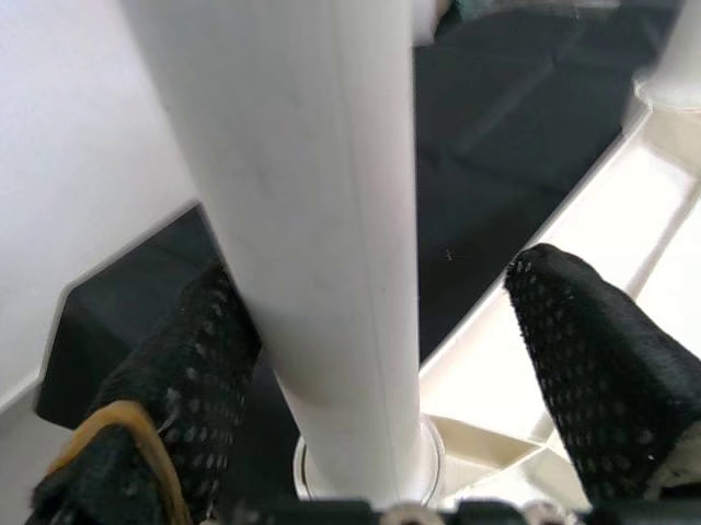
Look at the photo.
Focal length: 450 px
Could you check which is nearer to the camera, the point at <398, 107> or the point at <440, 147>?
1) the point at <398, 107>
2) the point at <440, 147>
Answer:
1) the point at <398, 107>
how far away is the point at <552, 351> from the camera in this shot
1) 21.2 cm
2) 4.9 cm
3) 13.0 cm
4) 8.0 cm
Answer:
4) 8.0 cm
Depth check: which is nearer the camera, the leg near <318, 219> or the point at <611, 148>?
1) the leg near <318, 219>
2) the point at <611, 148>
Answer:
1) the leg near <318, 219>
If you measured straight from the leg near <318, 219> to the point at <611, 148> with a ruler, what would you get?
1) 35.1 cm
2) 20.5 cm
Answer:
1) 35.1 cm
How far is the point at <525, 259> from me, looking through this camera?
1) 9.3 cm
2) 4.9 cm
Answer:
1) 9.3 cm
How far are the point at <398, 107> and the point at <440, 147> from each other?
1) 134.2 cm
2) 66.6 cm
3) 16.4 cm
4) 33.0 cm
Answer:
4) 33.0 cm
Find the distance between the point at <541, 368> and the camera.
1) 2.6 cm
2) 4.6 cm
3) 8.4 cm
Answer:
3) 8.4 cm
